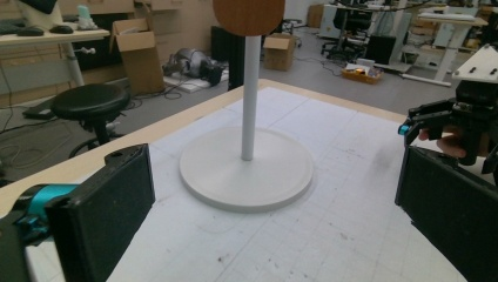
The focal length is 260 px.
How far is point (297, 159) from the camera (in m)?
0.412
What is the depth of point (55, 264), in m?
0.253
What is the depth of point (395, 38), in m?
3.160
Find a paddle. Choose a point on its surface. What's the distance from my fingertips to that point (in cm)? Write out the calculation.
Where the fingertips would meet: at (270, 157), depth ≈ 11.4 cm
Paddle: at (249, 18), depth ≈ 28.5 cm
Forward = object depth − fingertip depth = 28.5 − 11.4 = 17.1 cm
Right of the fingertips ≈ -0.9 cm
Down from the fingertips ≈ -14.5 cm
Total distance = √(forward² + right² + down²) = √(17.1² + (-0.9)² + (-14.5)²) = 22.4 cm
